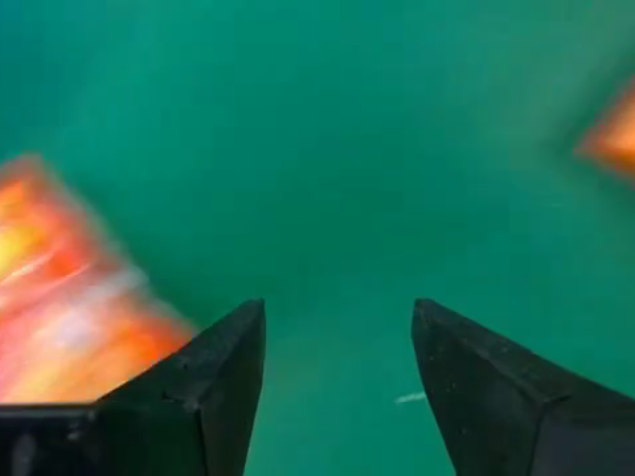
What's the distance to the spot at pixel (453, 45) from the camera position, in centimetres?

around 16.6 centimetres

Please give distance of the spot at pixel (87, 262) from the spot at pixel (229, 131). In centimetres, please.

around 7.9 centimetres

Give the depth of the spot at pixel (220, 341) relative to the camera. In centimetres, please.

around 7.9 centimetres

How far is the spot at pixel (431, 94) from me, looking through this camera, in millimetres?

around 169 millimetres

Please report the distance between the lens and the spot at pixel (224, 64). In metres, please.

around 0.175 metres

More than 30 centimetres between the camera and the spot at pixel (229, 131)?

no

